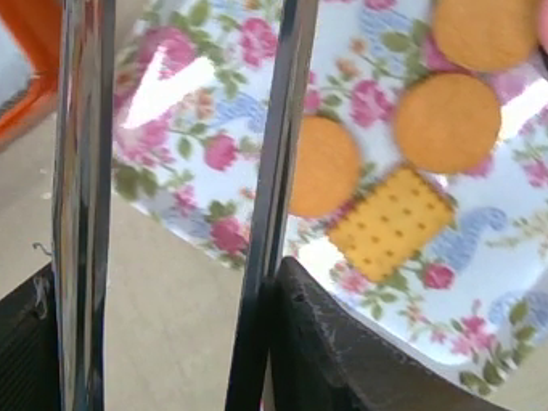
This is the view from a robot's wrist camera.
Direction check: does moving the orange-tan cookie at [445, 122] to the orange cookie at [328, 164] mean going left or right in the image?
Left.

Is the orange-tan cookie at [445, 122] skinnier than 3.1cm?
Nope.

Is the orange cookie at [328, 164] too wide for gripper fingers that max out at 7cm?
Nope.

